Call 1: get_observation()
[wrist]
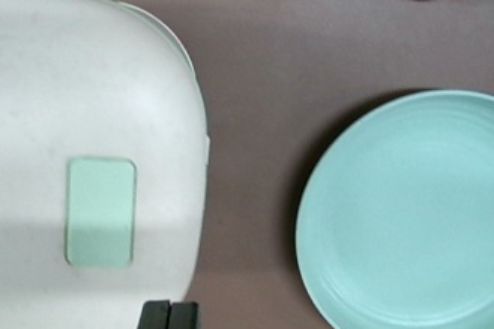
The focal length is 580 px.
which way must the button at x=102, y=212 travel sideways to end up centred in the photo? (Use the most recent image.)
Right.

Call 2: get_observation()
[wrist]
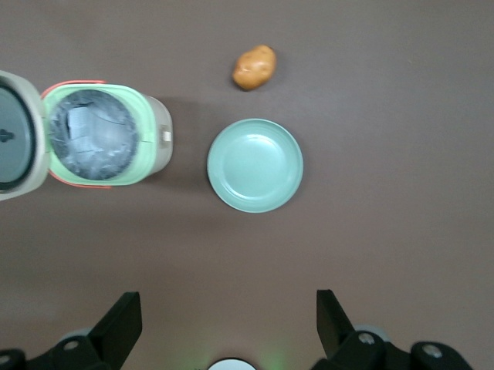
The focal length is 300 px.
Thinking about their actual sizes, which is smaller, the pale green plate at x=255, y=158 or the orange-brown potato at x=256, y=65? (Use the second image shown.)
The orange-brown potato.

